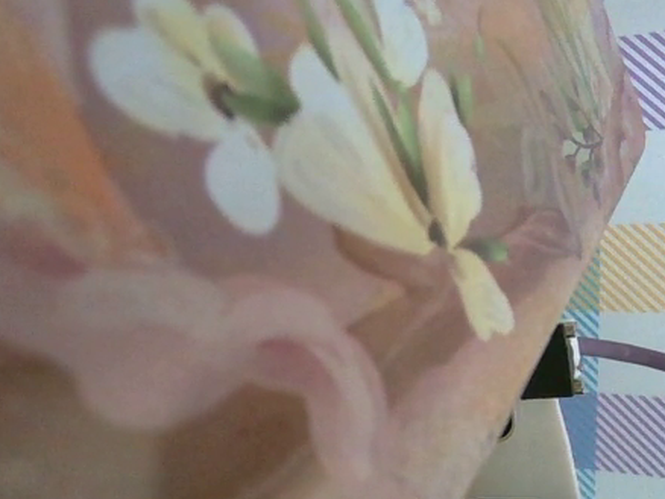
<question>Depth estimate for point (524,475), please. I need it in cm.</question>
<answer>Point (524,475) sits about 18.0 cm away.</answer>
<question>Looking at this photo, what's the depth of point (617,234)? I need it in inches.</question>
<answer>It's roughly 23.1 in from the lens.</answer>
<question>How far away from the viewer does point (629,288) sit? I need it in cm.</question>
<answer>I'd estimate 58.8 cm.</answer>
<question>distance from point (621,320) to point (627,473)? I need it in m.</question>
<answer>The distance is about 0.165 m.</answer>
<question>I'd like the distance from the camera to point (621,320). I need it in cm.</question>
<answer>Its depth is about 59.3 cm.</answer>
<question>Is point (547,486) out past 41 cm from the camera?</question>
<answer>Nope.</answer>
